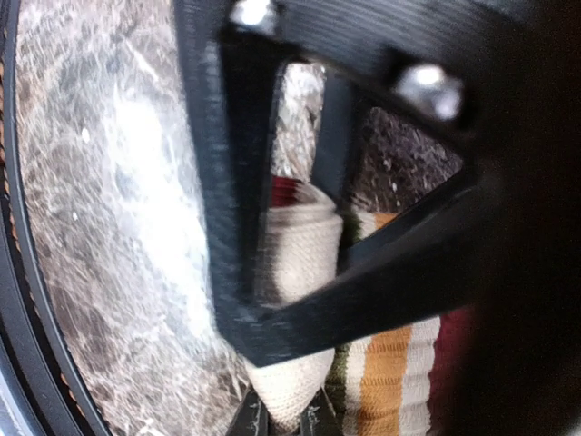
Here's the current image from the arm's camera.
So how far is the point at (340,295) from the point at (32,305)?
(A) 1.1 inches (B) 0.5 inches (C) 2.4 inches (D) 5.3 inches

D

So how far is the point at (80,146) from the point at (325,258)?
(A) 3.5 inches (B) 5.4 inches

A

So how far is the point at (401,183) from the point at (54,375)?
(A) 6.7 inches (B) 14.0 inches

A

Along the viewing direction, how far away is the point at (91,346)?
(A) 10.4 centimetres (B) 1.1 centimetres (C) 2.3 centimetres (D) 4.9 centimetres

A

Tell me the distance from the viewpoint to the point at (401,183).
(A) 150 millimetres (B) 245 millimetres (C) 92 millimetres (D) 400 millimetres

C

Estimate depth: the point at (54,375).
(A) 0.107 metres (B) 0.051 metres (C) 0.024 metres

A

